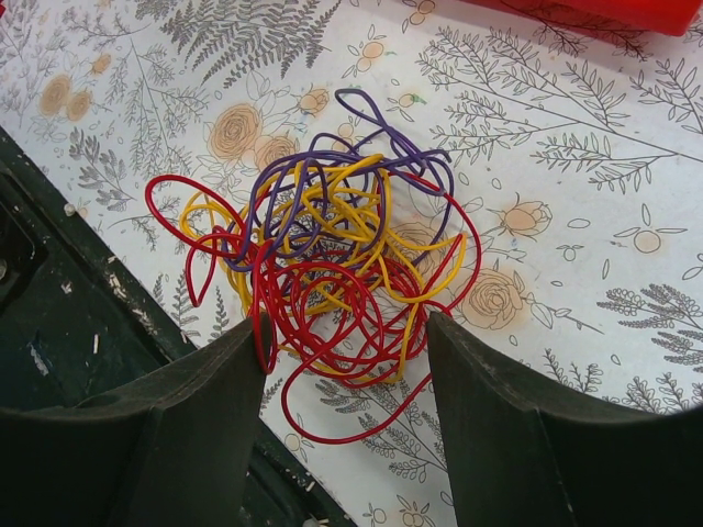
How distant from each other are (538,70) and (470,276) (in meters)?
0.105

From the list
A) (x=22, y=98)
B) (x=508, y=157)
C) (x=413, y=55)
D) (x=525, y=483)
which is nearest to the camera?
(x=525, y=483)

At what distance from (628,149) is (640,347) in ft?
0.270

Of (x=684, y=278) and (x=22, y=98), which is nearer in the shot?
(x=684, y=278)

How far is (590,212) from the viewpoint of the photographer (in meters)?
0.180

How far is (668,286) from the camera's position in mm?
163

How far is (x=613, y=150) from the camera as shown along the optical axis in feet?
0.598

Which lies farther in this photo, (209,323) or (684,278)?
(209,323)

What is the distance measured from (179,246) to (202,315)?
0.050 metres

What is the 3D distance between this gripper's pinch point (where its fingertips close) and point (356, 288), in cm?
4.4

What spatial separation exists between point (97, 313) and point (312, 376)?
174 millimetres

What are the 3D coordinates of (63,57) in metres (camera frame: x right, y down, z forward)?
(-0.256, -0.187, 0.379)

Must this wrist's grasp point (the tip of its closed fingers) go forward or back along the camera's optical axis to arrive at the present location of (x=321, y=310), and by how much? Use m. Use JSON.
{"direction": "forward", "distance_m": 0.063}

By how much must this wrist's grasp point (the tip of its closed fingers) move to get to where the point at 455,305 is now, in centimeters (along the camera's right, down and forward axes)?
(4.8, -0.2, 4.4)

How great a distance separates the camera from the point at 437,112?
0.220m

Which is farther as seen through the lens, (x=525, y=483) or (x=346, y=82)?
(x=346, y=82)

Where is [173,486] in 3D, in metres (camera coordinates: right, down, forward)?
(-0.029, 0.035, 0.069)

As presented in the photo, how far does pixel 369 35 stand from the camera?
249 millimetres

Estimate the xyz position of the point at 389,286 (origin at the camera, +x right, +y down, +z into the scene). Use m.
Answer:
(0.016, 0.008, 0.184)

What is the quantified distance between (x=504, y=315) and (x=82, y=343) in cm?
26.8

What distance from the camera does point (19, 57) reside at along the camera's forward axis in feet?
1.349

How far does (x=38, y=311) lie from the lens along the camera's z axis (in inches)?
12.28

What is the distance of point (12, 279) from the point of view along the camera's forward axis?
1.063 feet

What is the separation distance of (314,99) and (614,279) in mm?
184

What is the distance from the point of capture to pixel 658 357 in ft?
0.522

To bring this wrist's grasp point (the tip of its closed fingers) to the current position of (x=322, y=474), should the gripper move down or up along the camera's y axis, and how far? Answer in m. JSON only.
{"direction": "down", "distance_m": 0.076}

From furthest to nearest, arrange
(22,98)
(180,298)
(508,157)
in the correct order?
1. (22,98)
2. (180,298)
3. (508,157)
